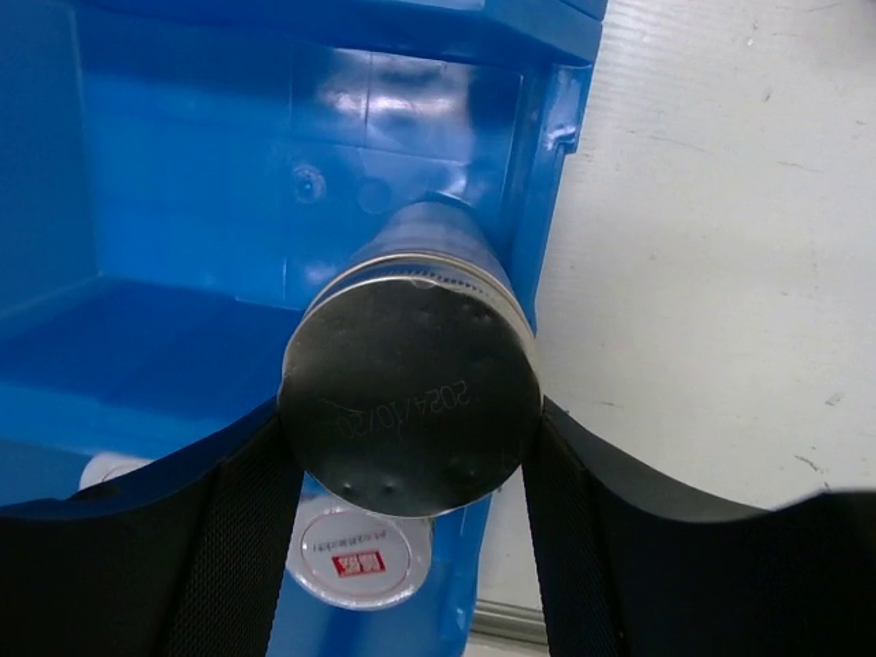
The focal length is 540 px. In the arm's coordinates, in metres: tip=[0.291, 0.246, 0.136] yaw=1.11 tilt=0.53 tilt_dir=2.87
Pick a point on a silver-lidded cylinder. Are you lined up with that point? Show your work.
Silver-lidded cylinder: at (412, 389)
Spot straight below the gripper: (415, 396)
Offset right in the picture ≈ 0.004 m
Offset up in the picture ≈ 0.017 m
Picture right, in the arm's axes = (cos(yaw), sin(yaw)) = (cos(1.11), sin(1.11)) = (0.445, 0.896)
Picture up, in the arm's axes = (-sin(yaw), cos(yaw)) = (-0.896, 0.445)
Move = offset right * picture right + offset up * picture up = 0.004 * (0.445, 0.896) + 0.017 * (-0.896, 0.445) = (-0.013, 0.011) m
New position = tip + move = (0.291, 0.246) + (-0.013, 0.011) = (0.278, 0.257) m
Length of the move = sqrt((-0.013)^2 + 0.011^2) = 0.017 m
Lined up (within 0.02 m)? 0.017 < 0.02, so yes
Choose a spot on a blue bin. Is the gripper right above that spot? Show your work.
Blue bin: at (205, 153)
Spot straight below the gripper: (415, 396)
Offset right in the picture ≈ -0.118 m
Offset up in the picture ≈ 0.058 m
Picture right, in the arm's axes = (cos(yaw), sin(yaw)) = (cos(1.11), sin(1.11)) = (0.445, 0.896)
Picture up, in the arm's axes = (-sin(yaw), cos(yaw)) = (-0.896, 0.445)
Move = offset right * picture right + offset up * picture up = -0.118 * (0.445, 0.896) + 0.058 * (-0.896, 0.445) = (-0.104, -0.080) m
New position = tip + move = (0.291, 0.246) + (-0.104, -0.080) = (0.187, 0.166) m
Length of the move = sqrt((-0.104)^2 + (-0.080)^2) = 0.131 m
Lined up (within 0.02 m)? 0.131 >= 0.02, so no
